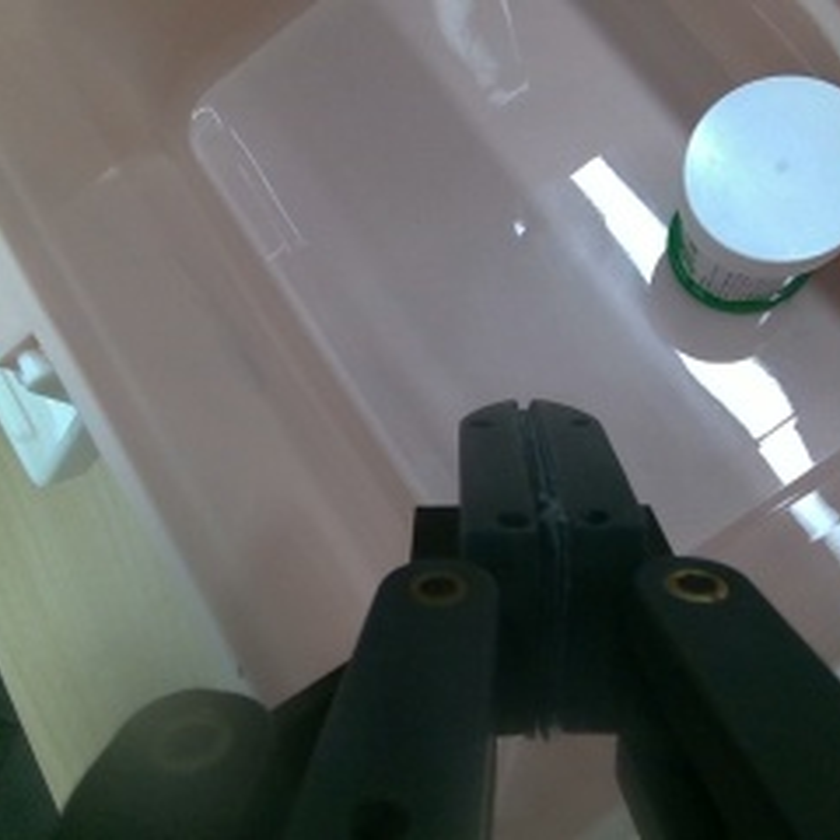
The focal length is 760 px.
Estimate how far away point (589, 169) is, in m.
0.22
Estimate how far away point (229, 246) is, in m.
0.23
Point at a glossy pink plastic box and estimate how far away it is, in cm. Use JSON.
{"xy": [302, 211], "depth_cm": 23.6}
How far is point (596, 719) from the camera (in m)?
0.08
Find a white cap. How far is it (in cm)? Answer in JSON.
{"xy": [785, 152], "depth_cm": 15.8}
